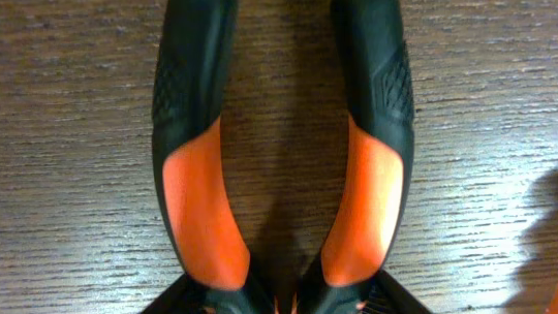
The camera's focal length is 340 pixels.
Can you tell how far point (206, 144) is from the camera in centimetres? -> 6.3
Can you tell how far point (88, 35) is from the camera in centimetres? -> 7.3
Can you tell how far point (33, 117) is from the camera in centimetres? -> 7.9
Can you tell how far point (525, 296) is from the camera in centimetres? -> 9.9
Can you tell how far point (190, 293) is from the camera in centimetres? -> 7.6
Can you tell how far point (332, 154) is from the camera in centimetres? -> 8.2
How far off is point (416, 96) from whoever took this picture in centimetres? -> 7.7
